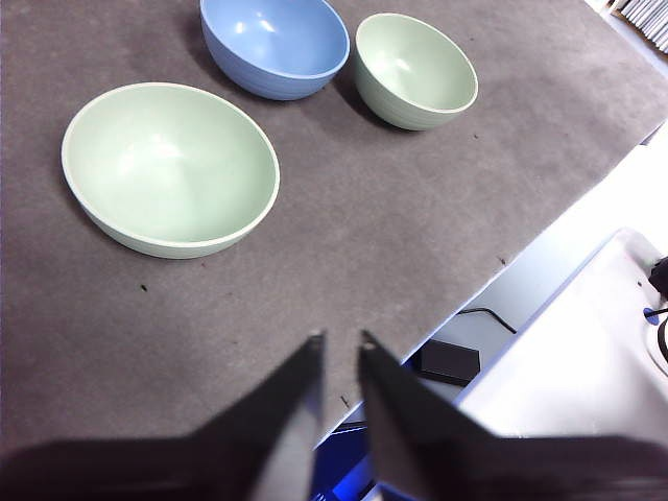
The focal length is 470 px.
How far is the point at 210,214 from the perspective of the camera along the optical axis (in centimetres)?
36.2

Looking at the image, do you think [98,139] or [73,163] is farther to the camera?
[98,139]

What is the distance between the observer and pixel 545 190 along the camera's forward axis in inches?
21.37

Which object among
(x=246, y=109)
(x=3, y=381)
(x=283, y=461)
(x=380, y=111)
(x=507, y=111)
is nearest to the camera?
(x=283, y=461)

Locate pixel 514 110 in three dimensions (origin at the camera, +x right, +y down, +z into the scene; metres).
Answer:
(0.218, -0.179, 0.604)

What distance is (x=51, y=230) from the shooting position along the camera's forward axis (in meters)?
0.319

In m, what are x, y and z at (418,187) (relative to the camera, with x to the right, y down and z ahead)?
(0.076, -0.064, 0.471)

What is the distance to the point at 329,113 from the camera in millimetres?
478

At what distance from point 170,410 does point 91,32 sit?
1.087ft

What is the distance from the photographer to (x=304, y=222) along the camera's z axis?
15.70 inches

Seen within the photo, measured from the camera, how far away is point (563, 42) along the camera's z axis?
2.469ft

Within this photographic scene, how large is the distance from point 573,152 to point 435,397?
23.65 inches

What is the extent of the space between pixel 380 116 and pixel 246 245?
211mm

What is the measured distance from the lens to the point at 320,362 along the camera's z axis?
0.118 metres

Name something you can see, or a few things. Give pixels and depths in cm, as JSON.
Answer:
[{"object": "pale green bowl", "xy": [166, 166], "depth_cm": 36.9}, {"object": "blue ribbed bowl", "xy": [272, 43], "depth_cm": 49.0}, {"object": "black box", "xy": [449, 363], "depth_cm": 128.9}]

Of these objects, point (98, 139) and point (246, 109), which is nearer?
point (98, 139)

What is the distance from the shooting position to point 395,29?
1.714 feet

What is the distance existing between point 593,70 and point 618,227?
0.312 metres
